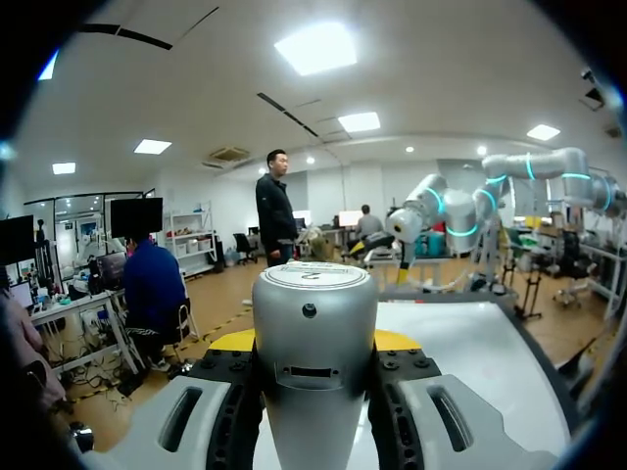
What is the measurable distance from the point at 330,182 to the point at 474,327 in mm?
5000

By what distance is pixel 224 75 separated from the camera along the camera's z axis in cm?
142.2

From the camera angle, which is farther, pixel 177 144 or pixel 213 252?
pixel 213 252

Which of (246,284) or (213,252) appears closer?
(246,284)

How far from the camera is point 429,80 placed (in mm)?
1583

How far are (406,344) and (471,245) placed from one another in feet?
1.984

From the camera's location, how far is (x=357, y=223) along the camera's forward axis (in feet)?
14.373

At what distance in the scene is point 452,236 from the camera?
20.47 inches

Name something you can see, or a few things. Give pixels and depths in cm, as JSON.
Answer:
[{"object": "inspection probe", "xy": [313, 401], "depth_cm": 6.6}]

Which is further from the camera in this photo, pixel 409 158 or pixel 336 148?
pixel 409 158

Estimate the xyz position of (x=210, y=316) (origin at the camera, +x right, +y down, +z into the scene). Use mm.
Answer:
(-1371, 940, 2250)

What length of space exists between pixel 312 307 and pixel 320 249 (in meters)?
3.825

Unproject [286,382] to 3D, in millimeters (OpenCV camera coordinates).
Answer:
(-13, 56, 69)

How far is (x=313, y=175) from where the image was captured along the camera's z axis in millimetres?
5253

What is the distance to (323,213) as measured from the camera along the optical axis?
5291mm

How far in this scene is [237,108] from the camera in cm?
213.3

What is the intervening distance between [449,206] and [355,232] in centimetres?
437.5

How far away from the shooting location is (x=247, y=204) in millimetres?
5568
